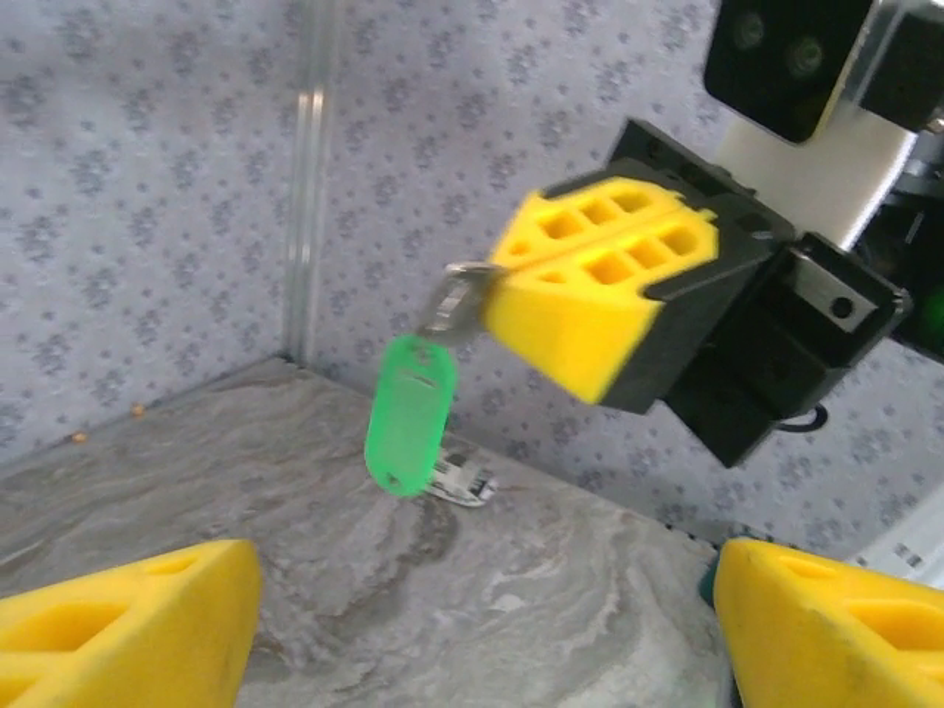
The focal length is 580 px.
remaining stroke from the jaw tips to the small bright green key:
7 cm
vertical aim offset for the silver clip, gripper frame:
up by 2 cm
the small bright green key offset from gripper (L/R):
left by 2 cm
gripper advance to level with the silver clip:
6 cm
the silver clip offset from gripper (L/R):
left by 1 cm
